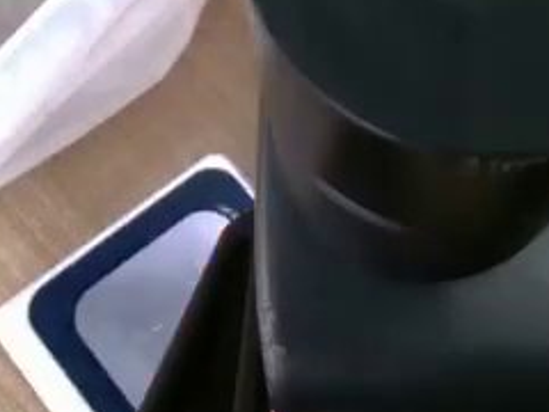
The camera is separated from the surface at 158,154 by 35.0 cm.
The straight-line distance between the surface at 72,287 and the surface at 211,37 is 15.6 cm.
In this image, the depth of the surface at 72,287 is roughly 27.3 cm.
